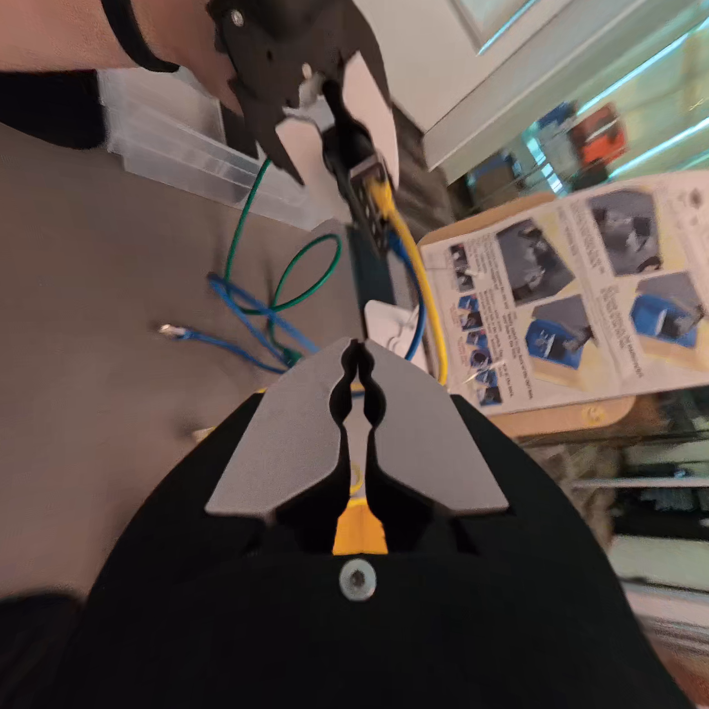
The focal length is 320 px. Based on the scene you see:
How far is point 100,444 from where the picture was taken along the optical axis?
0.955 feet

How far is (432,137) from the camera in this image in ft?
10.459

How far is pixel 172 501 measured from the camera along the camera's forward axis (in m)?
0.067

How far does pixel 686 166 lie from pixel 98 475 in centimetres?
698.9

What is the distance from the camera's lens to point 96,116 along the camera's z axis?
1.175ft

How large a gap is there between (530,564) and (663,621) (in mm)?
5123

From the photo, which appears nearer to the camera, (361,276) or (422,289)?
(422,289)

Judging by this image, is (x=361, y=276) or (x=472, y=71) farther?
(x=472, y=71)

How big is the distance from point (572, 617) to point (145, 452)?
0.359 meters

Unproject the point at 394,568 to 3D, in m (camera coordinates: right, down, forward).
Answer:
(0.007, 0.035, 0.051)

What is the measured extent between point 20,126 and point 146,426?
1.026 feet

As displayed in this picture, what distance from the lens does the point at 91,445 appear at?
11.29 inches

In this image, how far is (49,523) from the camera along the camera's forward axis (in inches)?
10.09

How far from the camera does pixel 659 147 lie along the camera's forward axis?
398.4 centimetres

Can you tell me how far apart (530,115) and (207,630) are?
12.894 ft

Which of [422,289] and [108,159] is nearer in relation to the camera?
[422,289]

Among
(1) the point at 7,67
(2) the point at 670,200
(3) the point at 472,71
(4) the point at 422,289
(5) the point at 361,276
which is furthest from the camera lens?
(3) the point at 472,71

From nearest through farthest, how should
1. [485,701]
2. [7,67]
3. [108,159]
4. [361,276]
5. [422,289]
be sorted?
[485,701]
[422,289]
[7,67]
[108,159]
[361,276]

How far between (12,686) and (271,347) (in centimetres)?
33.1

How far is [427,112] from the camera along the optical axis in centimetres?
305.7

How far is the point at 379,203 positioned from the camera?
8.44 inches

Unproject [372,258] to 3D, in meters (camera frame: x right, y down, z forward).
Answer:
(0.041, -0.205, 0.677)

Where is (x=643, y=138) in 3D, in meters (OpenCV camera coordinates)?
(3.568, -2.660, 3.835)
